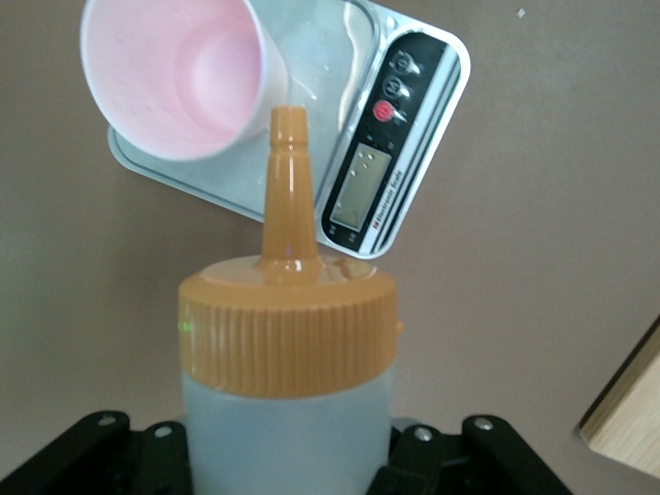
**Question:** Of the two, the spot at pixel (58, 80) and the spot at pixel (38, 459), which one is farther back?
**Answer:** spot at pixel (58, 80)

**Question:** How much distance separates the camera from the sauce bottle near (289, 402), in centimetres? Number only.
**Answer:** 8.4

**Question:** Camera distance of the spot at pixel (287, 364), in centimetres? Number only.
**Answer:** 8.2

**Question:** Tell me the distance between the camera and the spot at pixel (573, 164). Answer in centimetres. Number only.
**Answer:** 26.0

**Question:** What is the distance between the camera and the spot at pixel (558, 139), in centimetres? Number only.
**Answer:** 25.6

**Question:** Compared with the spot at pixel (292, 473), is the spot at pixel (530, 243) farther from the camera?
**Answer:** yes

